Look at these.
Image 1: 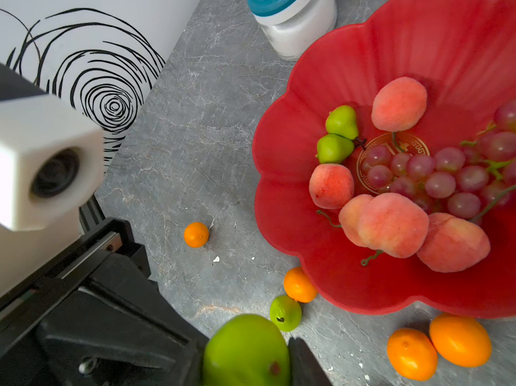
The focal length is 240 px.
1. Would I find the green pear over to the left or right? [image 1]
right
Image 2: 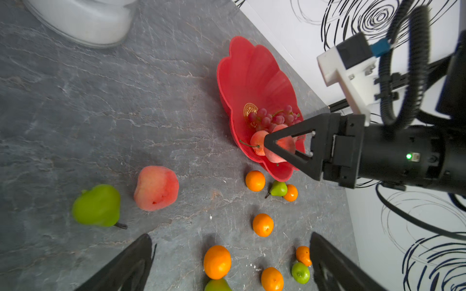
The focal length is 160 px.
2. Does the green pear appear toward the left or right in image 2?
left
